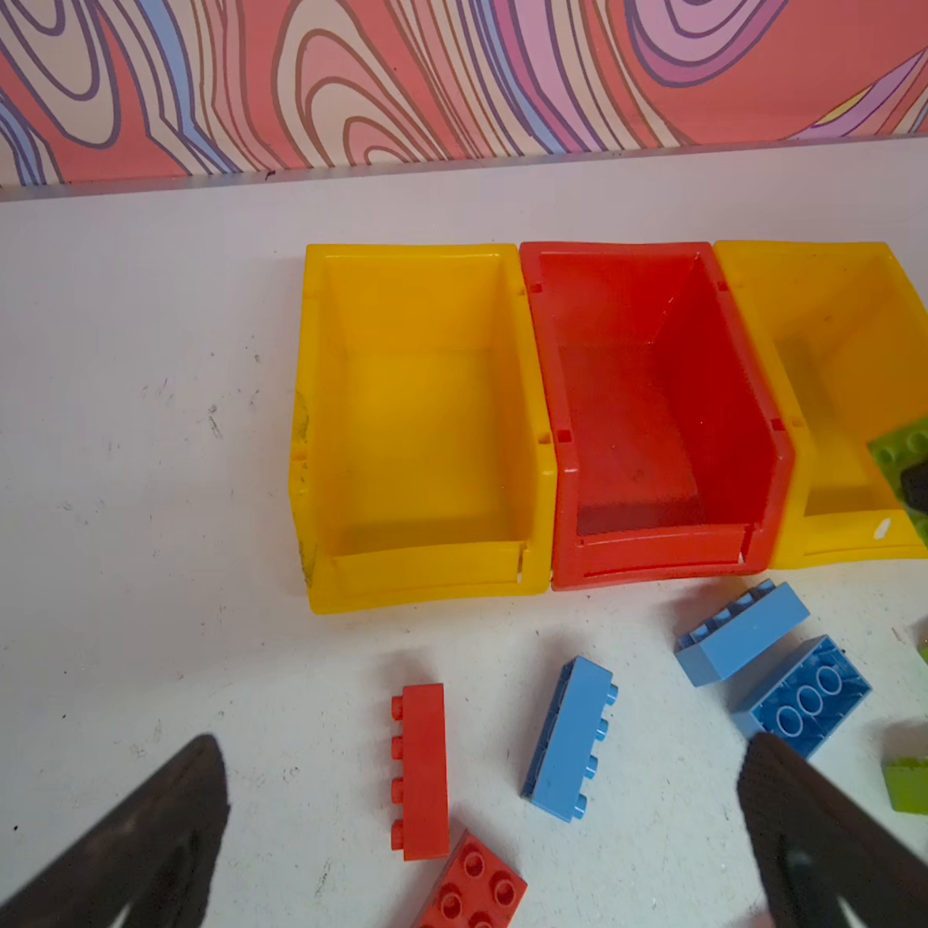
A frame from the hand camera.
Q1. quick one: does the red lego at [420, 773] move right or left to get to the yellow bin at [828, 552]?
A1. Right.

Q2. What lateral direction should the gripper take to retreat from the light blue lego at [570, 740]?
A2. Left.

Q3. I need the image direction: is the red lego at [420, 773] up or down from the red bin at [655, 557] in this shot?
A3. Down.

Q4. which side of the image does the red bin at [655, 557] need to move toward to line up with the gripper?
A4. Left.

Q5. Would the gripper fingertips undershoot the red lego at [420, 773] given a forward move of 68 mm? Write 1 for yes and 0 for no.
A5. 1

Q6. Assuming the light blue lego at [570, 740] stays put, should the yellow bin at [828, 552] be carried down or up in the picture to reach it?
A6. Down.

